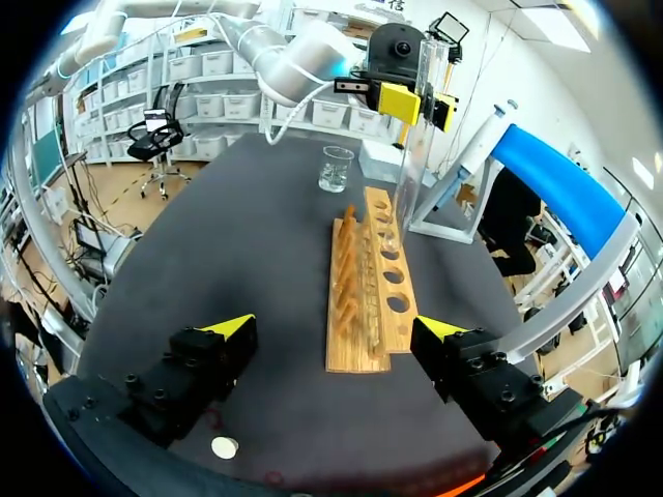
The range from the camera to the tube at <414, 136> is 0.141 m.
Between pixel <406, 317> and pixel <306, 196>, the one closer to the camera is pixel <406, 317>.
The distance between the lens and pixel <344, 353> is 0.204 m.
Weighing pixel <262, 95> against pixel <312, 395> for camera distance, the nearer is pixel <312, 395>.
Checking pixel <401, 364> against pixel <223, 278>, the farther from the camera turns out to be pixel <223, 278>.
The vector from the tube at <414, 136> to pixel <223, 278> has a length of 0.263 m.
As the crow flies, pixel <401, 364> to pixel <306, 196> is 0.341 m.
